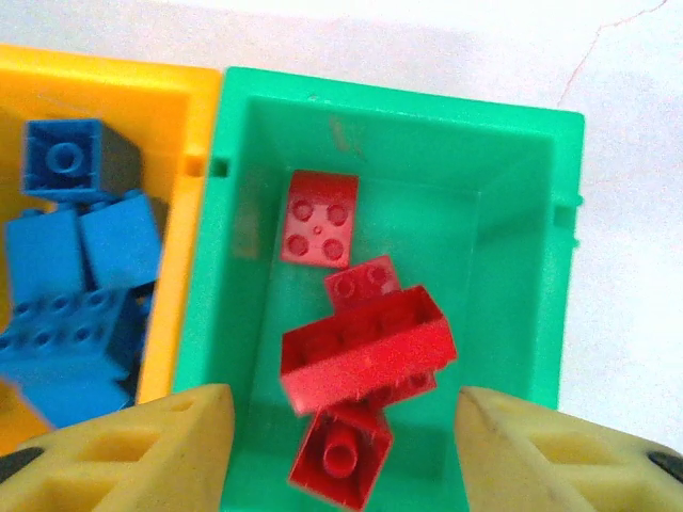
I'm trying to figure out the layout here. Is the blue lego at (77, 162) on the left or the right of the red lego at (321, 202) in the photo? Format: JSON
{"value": "left"}
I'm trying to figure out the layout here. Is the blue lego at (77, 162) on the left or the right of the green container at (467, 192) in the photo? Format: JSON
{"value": "left"}
